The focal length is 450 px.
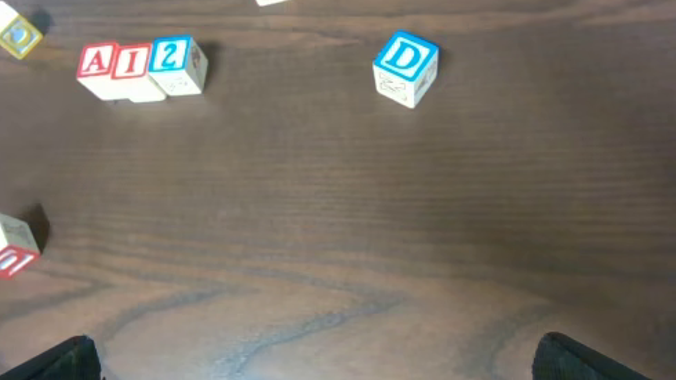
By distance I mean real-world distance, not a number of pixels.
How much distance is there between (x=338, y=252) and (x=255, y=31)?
18.6cm

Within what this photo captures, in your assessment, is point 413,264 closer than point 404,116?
Yes

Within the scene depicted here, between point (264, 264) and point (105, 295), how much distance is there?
112mm

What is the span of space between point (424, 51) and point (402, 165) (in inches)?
2.74

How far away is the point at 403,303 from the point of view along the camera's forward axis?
257mm

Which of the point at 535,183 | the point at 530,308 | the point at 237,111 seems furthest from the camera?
the point at 237,111

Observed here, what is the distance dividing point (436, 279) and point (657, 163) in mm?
141

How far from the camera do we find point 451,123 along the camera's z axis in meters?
0.292

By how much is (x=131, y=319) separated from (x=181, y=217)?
0.241 ft

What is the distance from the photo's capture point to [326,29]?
33.5 cm

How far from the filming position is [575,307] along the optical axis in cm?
24.3

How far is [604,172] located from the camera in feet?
0.873

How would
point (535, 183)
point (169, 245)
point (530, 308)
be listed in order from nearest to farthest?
1. point (530, 308)
2. point (535, 183)
3. point (169, 245)

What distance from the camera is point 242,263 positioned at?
0.920 ft

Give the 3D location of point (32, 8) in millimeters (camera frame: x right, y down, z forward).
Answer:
(-282, -167, 398)

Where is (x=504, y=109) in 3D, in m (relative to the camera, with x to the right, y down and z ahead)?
(0.104, -0.050, 0.290)

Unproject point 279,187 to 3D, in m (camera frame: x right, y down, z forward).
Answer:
(-0.039, -0.002, 0.295)

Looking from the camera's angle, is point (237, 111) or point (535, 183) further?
point (237, 111)

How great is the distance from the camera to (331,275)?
0.884 feet

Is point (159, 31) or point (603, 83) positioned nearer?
point (603, 83)

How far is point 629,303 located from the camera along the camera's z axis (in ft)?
0.788

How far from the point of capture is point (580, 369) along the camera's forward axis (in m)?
0.080

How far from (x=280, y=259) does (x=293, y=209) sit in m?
0.033
